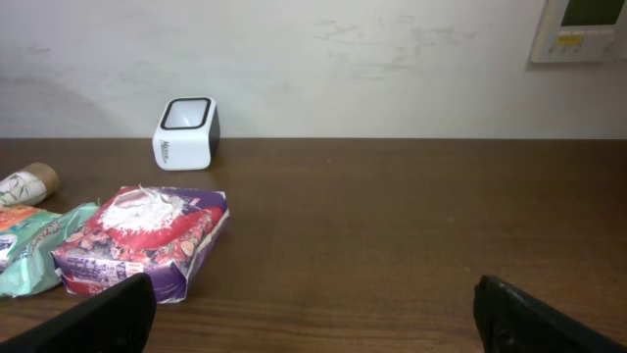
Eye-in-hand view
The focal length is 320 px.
(1) Which direction and how far sideways to align the fingertips with the pale green packet at (29, 277)?
Solution: left: 10.0 inches
(2) Can you tell how far the pale green packet at (29, 277) is from the camera?
Solution: around 11.1 inches
